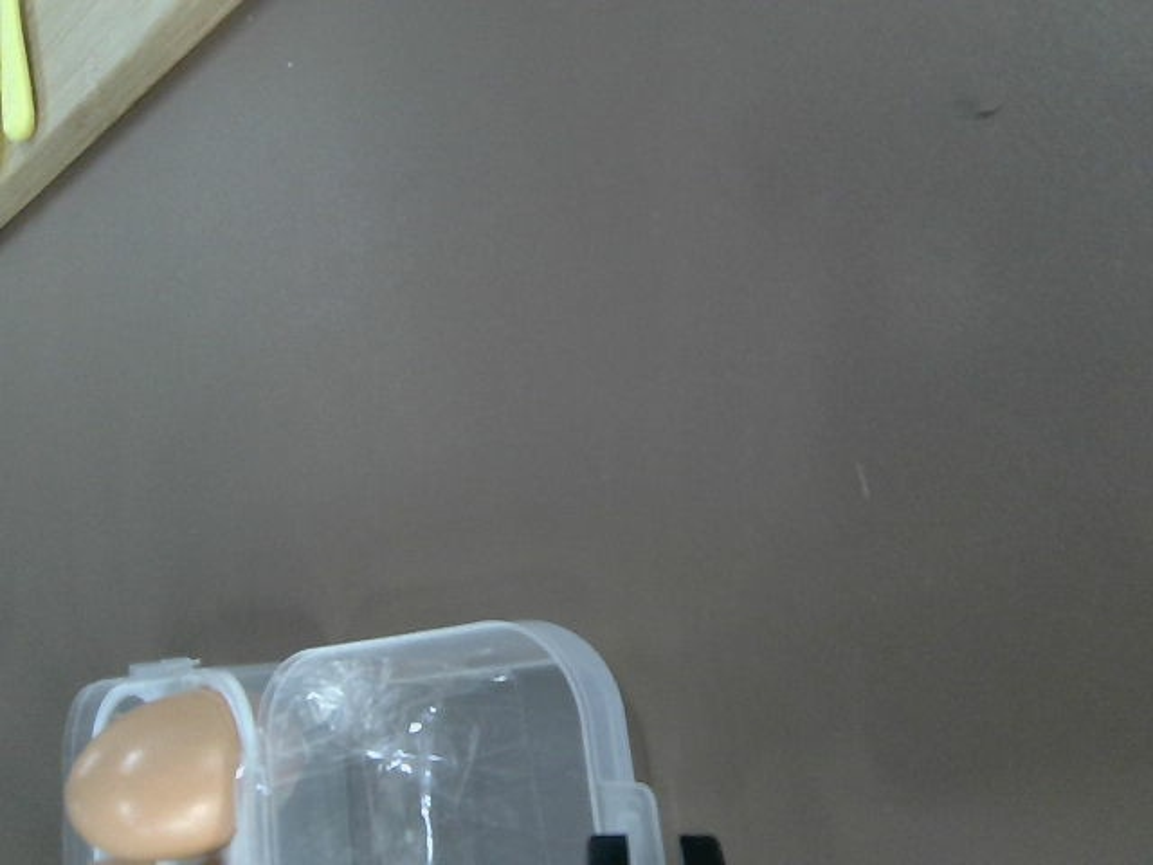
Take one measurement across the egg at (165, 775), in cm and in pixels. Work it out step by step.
Actual size ≈ 4.3 cm
Opposite edges: (69, 775), (235, 775)
Size in the image = 235 - 69 = 166 px
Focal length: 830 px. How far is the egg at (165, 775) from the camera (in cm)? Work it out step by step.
Depth = focal length * actual size / size in the image = 830 * 4.3 / 166 = 21.5 cm
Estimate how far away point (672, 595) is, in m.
0.19
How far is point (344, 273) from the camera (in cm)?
26.9
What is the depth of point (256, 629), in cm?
28.1
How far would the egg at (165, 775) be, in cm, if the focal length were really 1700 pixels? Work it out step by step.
Depth = focal length * actual size / size in the image = 1700 * 4.3 / 166 = 44.0 cm
